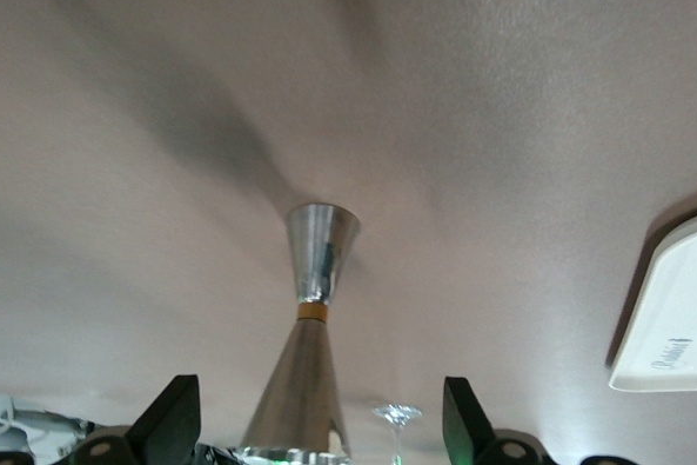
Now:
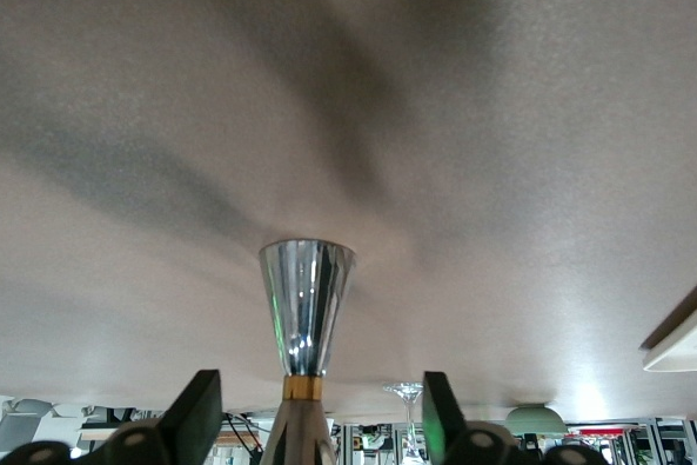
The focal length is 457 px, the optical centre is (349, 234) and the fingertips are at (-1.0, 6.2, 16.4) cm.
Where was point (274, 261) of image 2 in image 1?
[297, 223]
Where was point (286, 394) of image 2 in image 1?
[299, 317]
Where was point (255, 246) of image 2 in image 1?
[283, 207]
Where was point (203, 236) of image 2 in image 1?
[239, 185]
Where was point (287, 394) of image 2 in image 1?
[301, 316]
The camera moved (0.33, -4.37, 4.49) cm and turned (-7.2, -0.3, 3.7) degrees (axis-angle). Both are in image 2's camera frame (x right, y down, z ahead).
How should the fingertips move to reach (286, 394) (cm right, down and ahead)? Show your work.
Match in image 1: (299, 317)
Lens distortion: small
Without the rotation = (299, 317) rotated by (7.2, 0.3, -3.7) degrees = (306, 262)
Parallax in y = 262 - 394 = -132 px
Pixels from centre = 262 - 234 = 28 px
Depth = (focal length × move down - pixels from centre × move ahead) / parallax = (457 × (-4.37) - 28 × 4.49) / (-132) = (-1997.09 - 125.72) / (-132) = -2122.81 / (-132) = 16.1 cm
Right of the camera = (x - centre x) × depth / focal length = (286 - 349) × 16.1 / 457 = -2.2 cm
Down from the camera = (y - centre y) × depth / focal length = (394 - 234) × 16.1 / 457 = 5.6 cm
From the fingertips = (right, down, depth) - fingertips = (-2.2, 5.6, 16.1) - (-1.0, 6.2, 16.4) = (-1.2, -0.6, -0.3) cm
Between the fingers? yes
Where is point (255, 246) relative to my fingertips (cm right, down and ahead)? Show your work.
Match in image 1: (283, 207)
Lens distortion: small
Without the rotation = (283, 207) rotated by (7.2, 0.3, -3.7) degrees = (281, 153)
Parallax in y = 153 - 246 = -93 px
Pixels from centre = 153 - 234 = -81 px
Depth = (focal length × move down - pixels from centre × move ahead) / parallax = (457 × (-4.37) - (-81) × 4.49) / (-93) = (-1997.09 - (-363.69)) / (-93) = -1633.4 / (-93) = 17.6 cm
Right of the camera = (x - centre x) × depth / focal length = (255 - 349) × 17.6 / 457 = -3.6 cm
Down from the camera = (y - centre y) × depth / focal length = (246 - 234) × 17.6 / 457 = 0.5 cm
From the fingertips = (right, down, depth) - fingertips = (-3.6, 0.5, 17.6) - (-1.0, 6.2, 16.4) = (-2.6, -5.7, 1.2) cm
Between the fingers? no
